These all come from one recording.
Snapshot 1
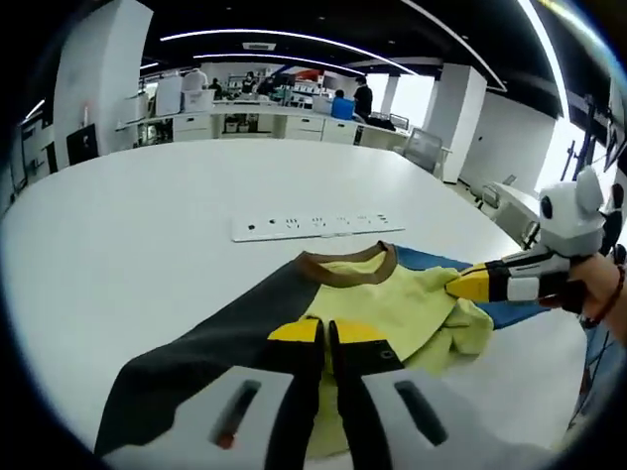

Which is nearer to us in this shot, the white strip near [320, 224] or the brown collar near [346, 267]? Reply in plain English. That would be the brown collar.
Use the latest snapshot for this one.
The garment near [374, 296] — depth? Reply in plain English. Maybe 207 millimetres.
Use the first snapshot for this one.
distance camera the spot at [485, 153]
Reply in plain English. About 3237 millimetres.
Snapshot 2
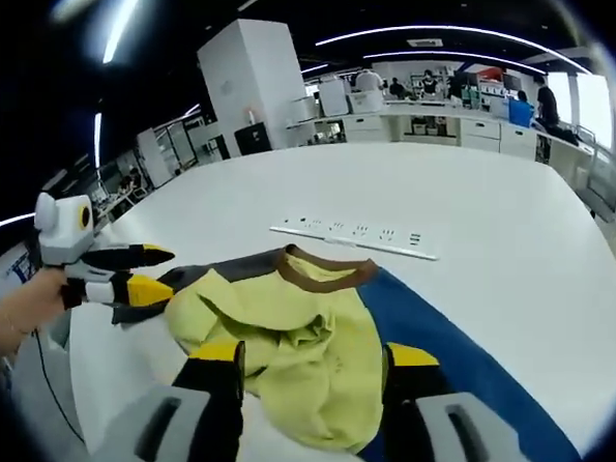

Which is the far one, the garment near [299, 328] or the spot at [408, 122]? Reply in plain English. the spot at [408, 122]
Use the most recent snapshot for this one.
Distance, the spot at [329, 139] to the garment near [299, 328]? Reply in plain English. approx 2897 millimetres
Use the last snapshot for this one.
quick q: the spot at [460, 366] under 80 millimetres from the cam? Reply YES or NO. NO.
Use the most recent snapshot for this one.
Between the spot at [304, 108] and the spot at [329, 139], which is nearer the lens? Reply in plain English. The spot at [304, 108].
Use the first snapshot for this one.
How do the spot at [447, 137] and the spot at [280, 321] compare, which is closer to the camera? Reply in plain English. The spot at [280, 321] is nearer the lens.
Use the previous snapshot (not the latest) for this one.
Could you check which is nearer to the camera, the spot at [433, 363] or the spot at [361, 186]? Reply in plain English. The spot at [433, 363], by the look of it.
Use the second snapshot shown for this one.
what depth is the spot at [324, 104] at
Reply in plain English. It's 2018 millimetres away.
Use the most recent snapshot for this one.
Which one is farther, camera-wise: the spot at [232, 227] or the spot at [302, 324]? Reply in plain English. The spot at [232, 227] is further.
